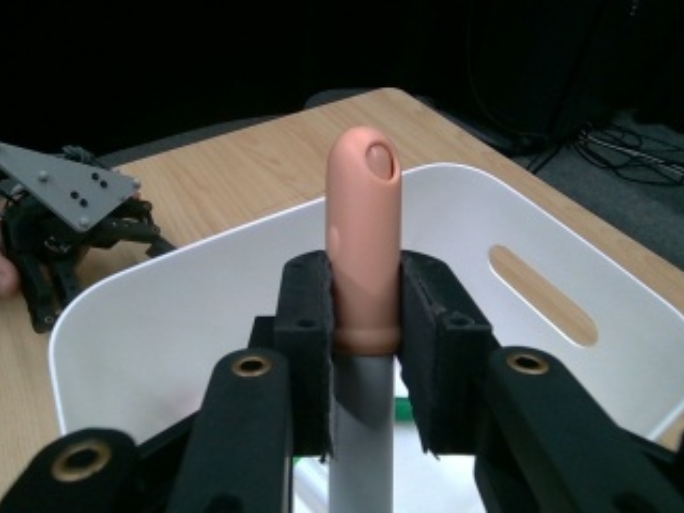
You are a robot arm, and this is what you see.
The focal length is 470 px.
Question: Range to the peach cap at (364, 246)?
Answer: 9.5 cm

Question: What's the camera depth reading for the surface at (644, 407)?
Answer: 23.3 cm

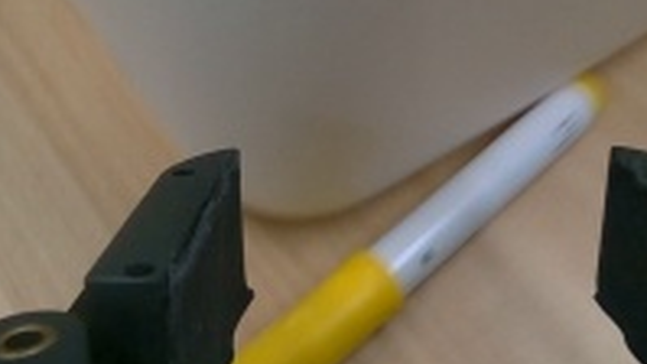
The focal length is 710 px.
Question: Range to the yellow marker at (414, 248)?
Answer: 17.0 cm

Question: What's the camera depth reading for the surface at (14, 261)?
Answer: 17.5 cm

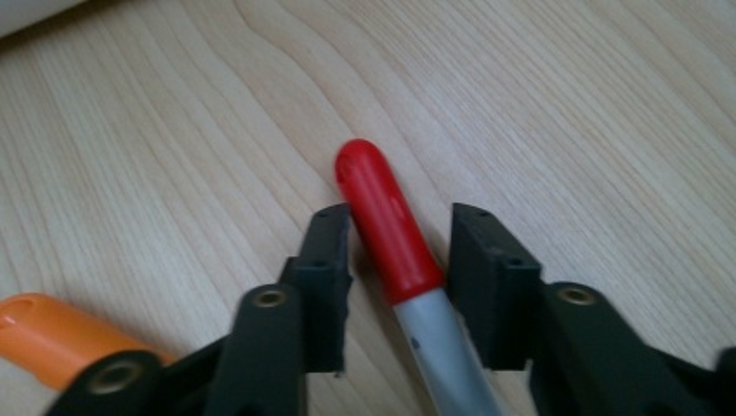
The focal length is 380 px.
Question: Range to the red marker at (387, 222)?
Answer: 8.8 cm

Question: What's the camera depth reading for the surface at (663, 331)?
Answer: 10.7 cm

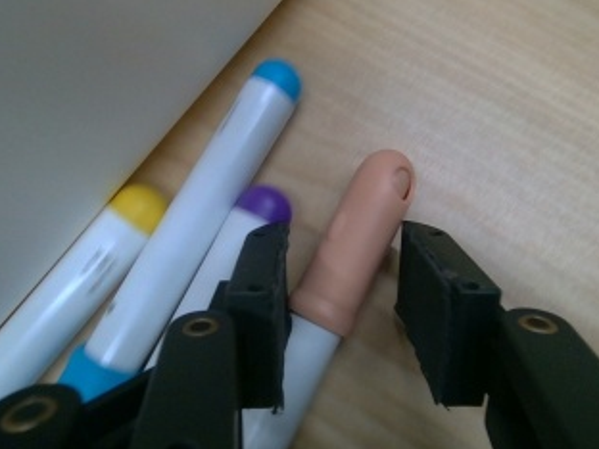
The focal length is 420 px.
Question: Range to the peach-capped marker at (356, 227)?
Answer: 10.3 cm

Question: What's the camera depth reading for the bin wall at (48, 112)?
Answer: 7.8 cm

